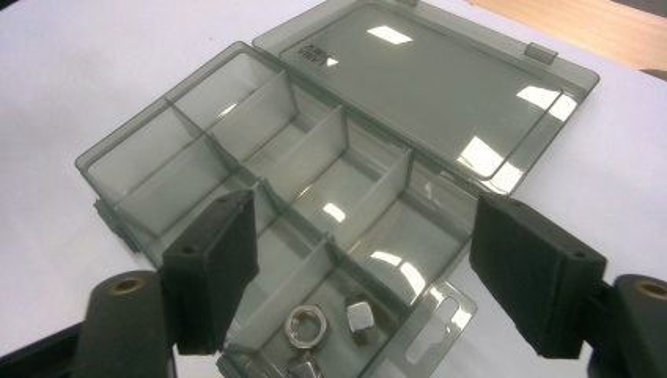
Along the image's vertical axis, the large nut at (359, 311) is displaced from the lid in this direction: down.
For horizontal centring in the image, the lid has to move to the left.
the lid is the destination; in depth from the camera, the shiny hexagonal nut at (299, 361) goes farther
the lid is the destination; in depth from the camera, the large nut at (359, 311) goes farther
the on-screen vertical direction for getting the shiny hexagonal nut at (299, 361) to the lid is up
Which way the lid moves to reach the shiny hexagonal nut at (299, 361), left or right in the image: left.
